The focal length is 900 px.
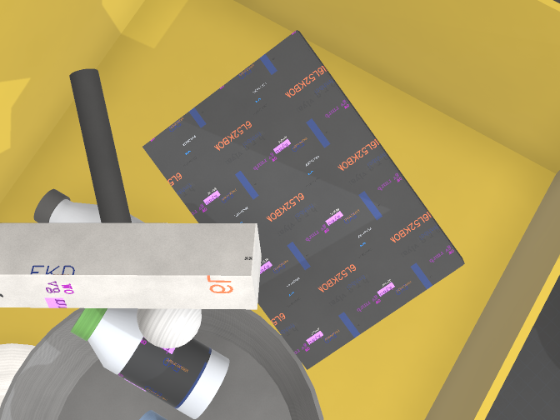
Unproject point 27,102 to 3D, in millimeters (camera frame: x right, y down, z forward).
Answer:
(-198, -84, 702)

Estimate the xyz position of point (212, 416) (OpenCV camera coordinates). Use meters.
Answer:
(-0.049, 0.150, 0.652)

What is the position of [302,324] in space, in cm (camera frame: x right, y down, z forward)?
(1.6, 7.8, 60.6)

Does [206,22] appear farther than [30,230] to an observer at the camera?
Yes

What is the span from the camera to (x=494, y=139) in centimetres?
76.5

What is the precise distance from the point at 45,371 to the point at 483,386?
32.1cm

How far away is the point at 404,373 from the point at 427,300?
0.063 metres

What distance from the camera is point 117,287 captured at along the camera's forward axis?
0.559 meters

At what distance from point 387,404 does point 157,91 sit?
0.329 metres

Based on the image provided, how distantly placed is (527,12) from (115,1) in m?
0.347

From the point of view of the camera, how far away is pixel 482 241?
29.23 inches

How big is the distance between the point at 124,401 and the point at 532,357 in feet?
1.062

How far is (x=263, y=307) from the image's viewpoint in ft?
1.992

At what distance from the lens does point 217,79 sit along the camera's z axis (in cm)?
78.3

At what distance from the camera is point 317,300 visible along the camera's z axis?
1.976ft

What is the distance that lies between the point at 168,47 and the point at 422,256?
32.9 centimetres

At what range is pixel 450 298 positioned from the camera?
729mm

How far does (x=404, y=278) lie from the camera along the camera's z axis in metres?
0.593

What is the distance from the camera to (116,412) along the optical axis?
666mm
